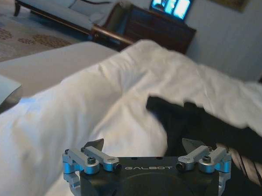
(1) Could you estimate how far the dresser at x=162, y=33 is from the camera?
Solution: Close to 2.88 meters.
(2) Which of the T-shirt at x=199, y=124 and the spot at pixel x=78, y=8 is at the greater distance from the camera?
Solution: That would be the spot at pixel x=78, y=8.
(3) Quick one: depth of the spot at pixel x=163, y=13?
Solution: Maybe 3.17 meters.
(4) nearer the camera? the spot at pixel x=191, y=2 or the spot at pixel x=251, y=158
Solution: the spot at pixel x=251, y=158
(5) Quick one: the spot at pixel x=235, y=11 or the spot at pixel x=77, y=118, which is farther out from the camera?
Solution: Farther: the spot at pixel x=235, y=11
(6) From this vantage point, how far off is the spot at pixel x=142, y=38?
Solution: 2.99 meters from the camera.
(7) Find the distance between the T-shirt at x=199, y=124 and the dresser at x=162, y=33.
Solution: It comes to 2.69 meters.
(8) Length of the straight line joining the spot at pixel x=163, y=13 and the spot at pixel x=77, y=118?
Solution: They're about 3.33 meters apart.
